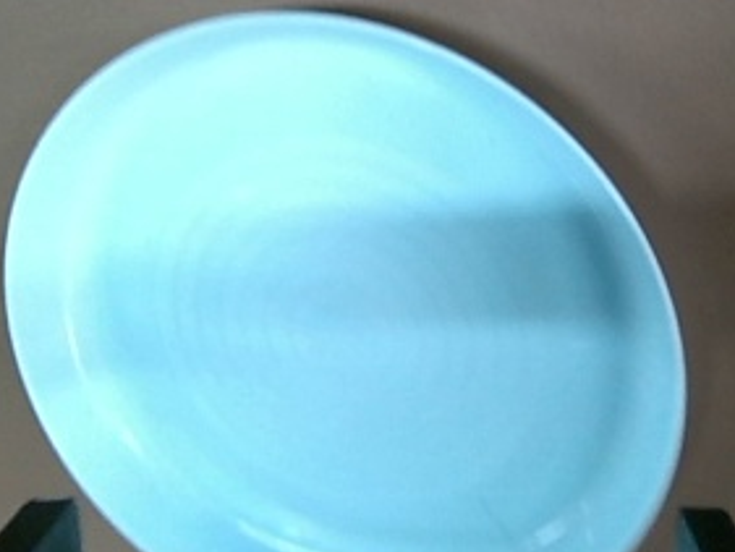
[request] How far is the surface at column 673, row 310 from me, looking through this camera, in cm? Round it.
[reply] ~23 cm
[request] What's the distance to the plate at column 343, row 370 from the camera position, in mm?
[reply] ~289 mm
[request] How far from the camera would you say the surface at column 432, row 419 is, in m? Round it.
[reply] ~0.29 m
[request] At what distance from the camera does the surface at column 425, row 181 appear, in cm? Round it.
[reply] ~25 cm
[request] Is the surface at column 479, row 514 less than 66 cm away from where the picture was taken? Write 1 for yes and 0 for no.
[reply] 1
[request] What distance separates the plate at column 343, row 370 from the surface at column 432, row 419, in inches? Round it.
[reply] ~1 in
